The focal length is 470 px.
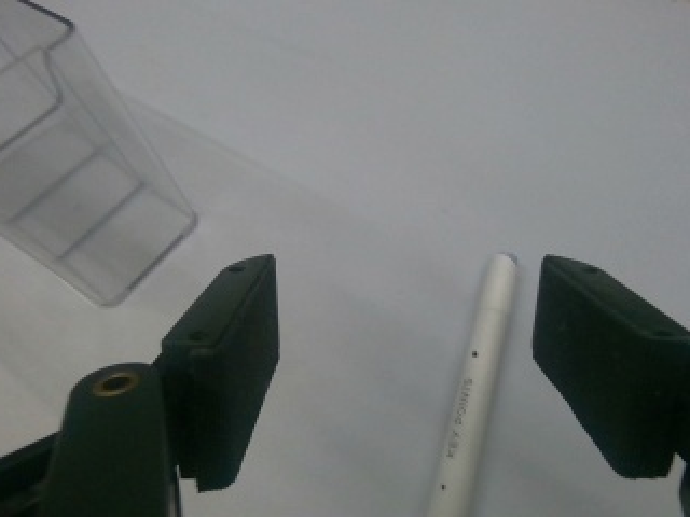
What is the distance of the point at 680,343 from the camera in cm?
6.2

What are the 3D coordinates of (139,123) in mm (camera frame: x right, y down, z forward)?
(-117, -77, 267)

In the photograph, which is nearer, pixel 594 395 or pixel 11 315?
pixel 594 395

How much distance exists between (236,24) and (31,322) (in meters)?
0.215

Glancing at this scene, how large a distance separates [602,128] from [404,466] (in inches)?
7.36

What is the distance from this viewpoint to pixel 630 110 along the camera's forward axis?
232 mm

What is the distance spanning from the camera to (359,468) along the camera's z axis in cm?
16.6

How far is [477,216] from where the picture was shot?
0.212 meters

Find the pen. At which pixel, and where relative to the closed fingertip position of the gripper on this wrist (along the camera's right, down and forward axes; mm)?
(475, 388), offset (34, 37, 51)

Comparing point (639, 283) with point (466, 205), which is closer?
point (639, 283)

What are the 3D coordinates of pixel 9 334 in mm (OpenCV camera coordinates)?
(-148, 34, 208)

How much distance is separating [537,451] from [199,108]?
240mm

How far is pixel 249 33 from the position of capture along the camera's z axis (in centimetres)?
29.9

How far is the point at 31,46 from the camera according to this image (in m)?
0.171

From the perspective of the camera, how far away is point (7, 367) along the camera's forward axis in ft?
0.656

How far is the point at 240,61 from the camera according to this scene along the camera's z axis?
28.6 cm

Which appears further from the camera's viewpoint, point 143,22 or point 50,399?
point 143,22

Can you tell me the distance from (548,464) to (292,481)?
9.0cm
